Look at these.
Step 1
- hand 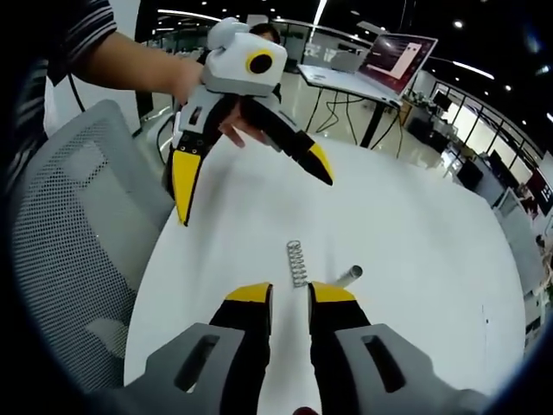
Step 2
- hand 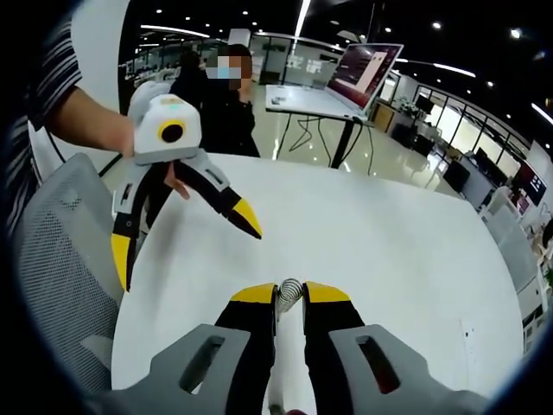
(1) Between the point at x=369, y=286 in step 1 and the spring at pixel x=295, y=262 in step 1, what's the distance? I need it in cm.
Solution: 9.5
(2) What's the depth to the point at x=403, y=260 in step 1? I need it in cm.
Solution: 21.6
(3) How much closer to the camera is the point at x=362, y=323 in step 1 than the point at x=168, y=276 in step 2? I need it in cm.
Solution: 13.5
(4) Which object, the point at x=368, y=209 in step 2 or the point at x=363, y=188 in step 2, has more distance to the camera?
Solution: point at x=363, y=188 in step 2
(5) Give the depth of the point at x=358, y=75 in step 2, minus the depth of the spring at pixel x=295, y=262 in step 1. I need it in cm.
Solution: 22.6
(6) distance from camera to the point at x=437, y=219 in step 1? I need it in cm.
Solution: 29.9
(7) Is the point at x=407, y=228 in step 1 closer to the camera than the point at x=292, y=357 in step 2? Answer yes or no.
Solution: no
